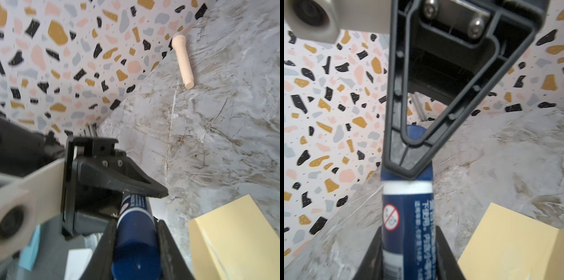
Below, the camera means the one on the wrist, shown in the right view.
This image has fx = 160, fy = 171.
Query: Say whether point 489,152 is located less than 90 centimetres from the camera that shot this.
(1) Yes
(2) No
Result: (1)
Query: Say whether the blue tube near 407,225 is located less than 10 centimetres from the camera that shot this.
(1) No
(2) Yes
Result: (2)
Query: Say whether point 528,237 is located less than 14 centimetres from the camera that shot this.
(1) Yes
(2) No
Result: (2)
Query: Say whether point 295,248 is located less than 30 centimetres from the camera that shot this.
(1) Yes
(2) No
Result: (2)
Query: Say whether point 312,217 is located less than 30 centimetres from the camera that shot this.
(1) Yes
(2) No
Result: (2)
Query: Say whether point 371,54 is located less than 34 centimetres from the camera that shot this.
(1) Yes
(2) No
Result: (2)
